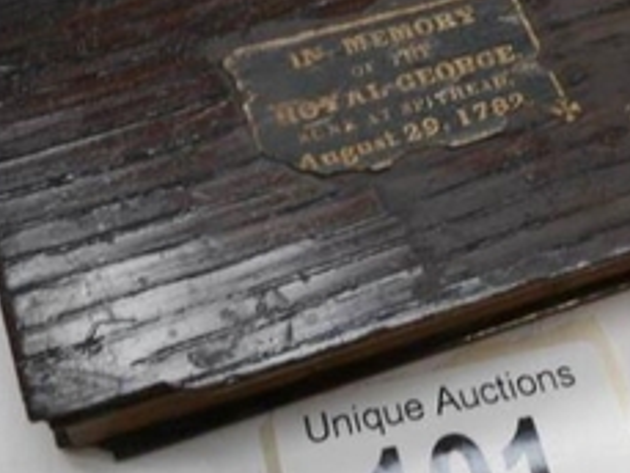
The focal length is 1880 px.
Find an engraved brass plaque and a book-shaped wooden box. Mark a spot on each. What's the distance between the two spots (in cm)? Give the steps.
Engraved brass plaque: pixel (397, 83), depth ≈ 21.9 cm
Book-shaped wooden box: pixel (353, 136), depth ≈ 21.5 cm
Difference in the image plane ≈ 0.8 cm
Depth difference = 21.9 − 21.5 = 0.4 cm
Total distance = √(difference in the image plane² + depth difference²) = √(0.8² + 0.4²) = 0.9 cm
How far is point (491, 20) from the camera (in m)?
0.224
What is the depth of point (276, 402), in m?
0.223
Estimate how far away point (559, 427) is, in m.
0.225
